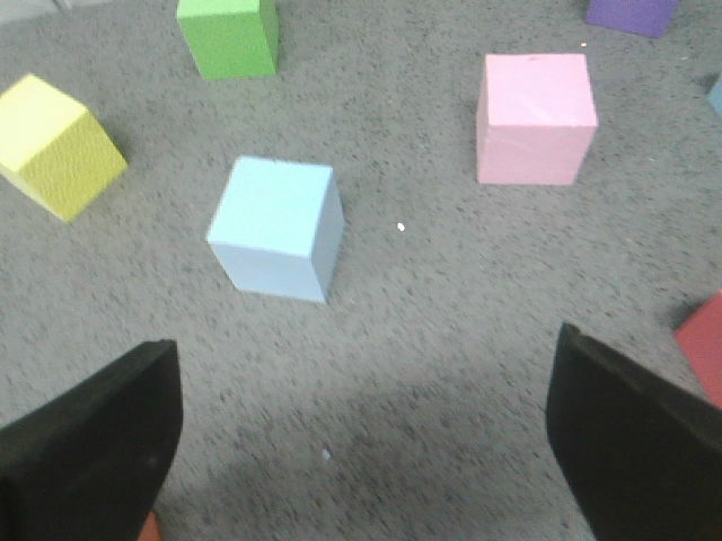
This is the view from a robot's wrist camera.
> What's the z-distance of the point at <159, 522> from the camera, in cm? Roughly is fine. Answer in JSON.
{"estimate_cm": 29}
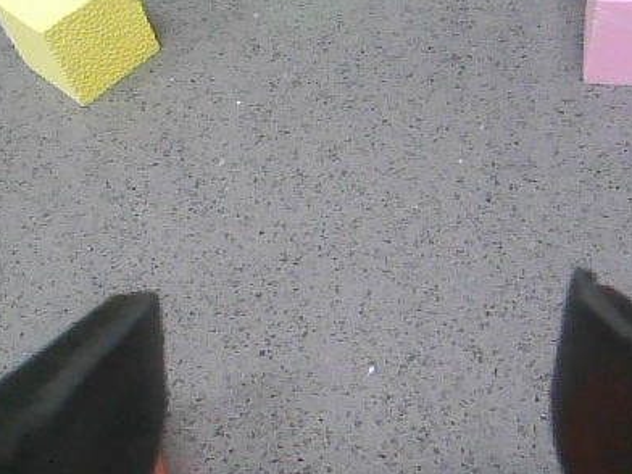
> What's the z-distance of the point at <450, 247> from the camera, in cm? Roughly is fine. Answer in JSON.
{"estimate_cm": 38}
